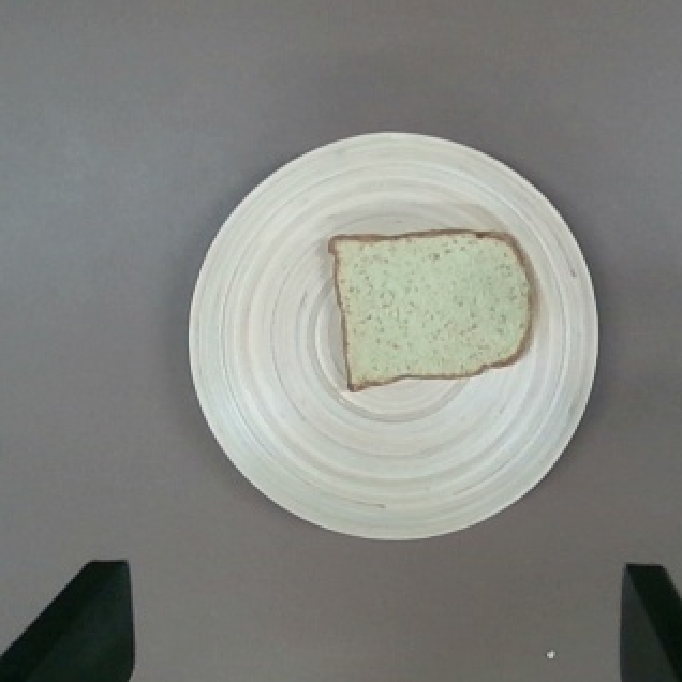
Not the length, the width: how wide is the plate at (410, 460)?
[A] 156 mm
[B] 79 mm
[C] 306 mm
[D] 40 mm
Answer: C
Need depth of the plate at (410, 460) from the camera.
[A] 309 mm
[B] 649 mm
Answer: B
